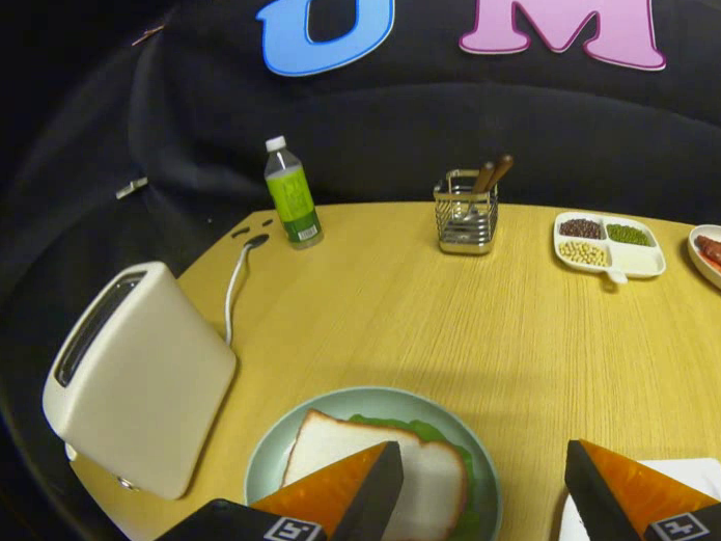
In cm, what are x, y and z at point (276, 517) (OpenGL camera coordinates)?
(-3.5, -7.8, -7.4)

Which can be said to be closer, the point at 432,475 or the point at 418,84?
the point at 432,475

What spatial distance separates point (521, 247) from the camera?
1.408 ft

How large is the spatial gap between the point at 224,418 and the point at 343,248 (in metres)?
0.335

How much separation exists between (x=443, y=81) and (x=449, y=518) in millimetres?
669

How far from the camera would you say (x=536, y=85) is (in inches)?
17.34

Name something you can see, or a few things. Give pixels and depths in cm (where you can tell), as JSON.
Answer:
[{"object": "white tray", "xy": [697, 476], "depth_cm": 10.4}, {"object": "toaster", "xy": [142, 377]}, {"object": "counter", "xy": [531, 346], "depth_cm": 28.8}, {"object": "round plate", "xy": [479, 512], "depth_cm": 16.3}, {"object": "bottle", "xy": [292, 192], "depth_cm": 52.7}, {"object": "greens", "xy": [423, 432], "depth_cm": 22.8}]

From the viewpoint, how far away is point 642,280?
31.1 cm

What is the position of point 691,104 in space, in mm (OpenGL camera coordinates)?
(502, 383, -310)

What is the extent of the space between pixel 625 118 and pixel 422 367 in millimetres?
561

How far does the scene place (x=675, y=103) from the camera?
1.076 ft

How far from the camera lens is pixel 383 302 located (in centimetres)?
40.6

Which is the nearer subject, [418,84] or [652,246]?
[652,246]

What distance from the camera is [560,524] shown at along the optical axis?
140 mm

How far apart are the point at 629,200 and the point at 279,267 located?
63.5 centimetres

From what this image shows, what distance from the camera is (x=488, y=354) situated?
29.6cm

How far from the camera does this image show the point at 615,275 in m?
0.310

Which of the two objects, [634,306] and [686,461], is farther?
[634,306]
